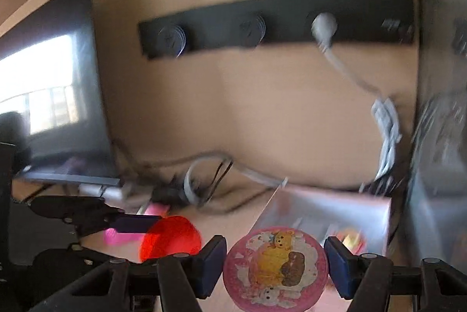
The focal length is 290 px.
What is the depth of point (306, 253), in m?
0.116
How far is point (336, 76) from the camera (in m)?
0.446
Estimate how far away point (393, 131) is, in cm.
43.4
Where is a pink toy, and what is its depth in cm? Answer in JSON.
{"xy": [275, 271], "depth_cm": 11.3}
